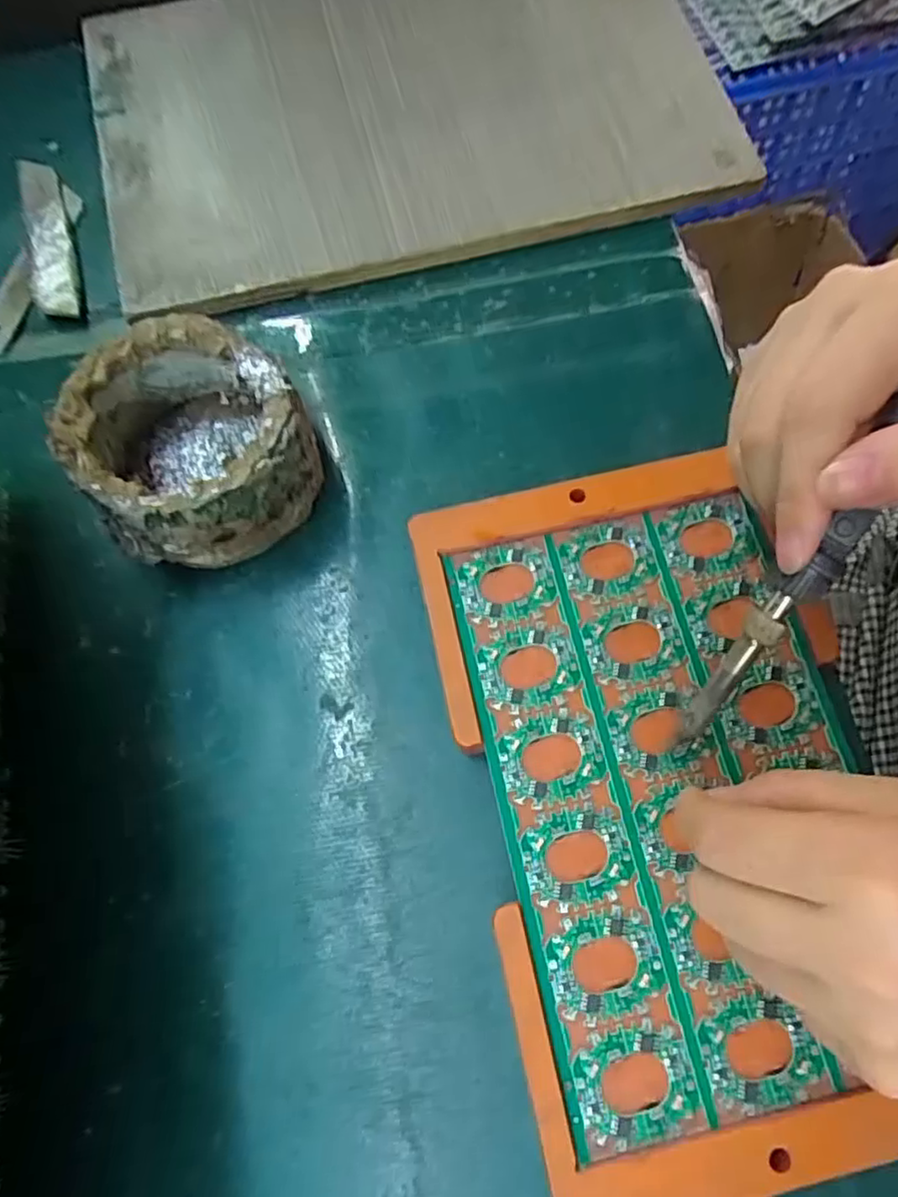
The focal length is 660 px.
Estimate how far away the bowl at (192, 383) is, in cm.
25.4
